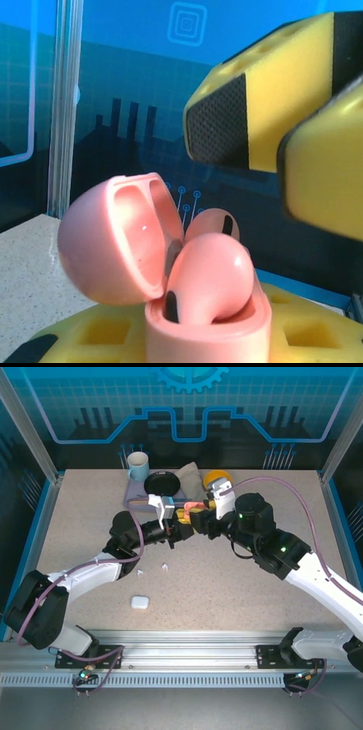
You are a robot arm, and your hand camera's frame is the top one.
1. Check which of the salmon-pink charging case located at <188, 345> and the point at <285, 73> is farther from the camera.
Between the salmon-pink charging case located at <188, 345> and the point at <285, 73>, the one lying at greater depth is the point at <285, 73>.
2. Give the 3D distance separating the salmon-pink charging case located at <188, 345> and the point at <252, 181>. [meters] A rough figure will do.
Measured point to point, the salmon-pink charging case located at <188, 345> and the point at <252, 181> are 0.65 meters apart.
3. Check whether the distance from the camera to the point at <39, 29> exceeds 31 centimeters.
Yes
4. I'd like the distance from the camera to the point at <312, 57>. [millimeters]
The camera sees the point at <312, 57> at a depth of 98 millimeters.
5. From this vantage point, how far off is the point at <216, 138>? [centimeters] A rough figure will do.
Measured from the camera, the point at <216, 138> is 9 centimeters away.
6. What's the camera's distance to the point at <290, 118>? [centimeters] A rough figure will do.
In this image, the depth of the point at <290, 118> is roughly 10 centimeters.
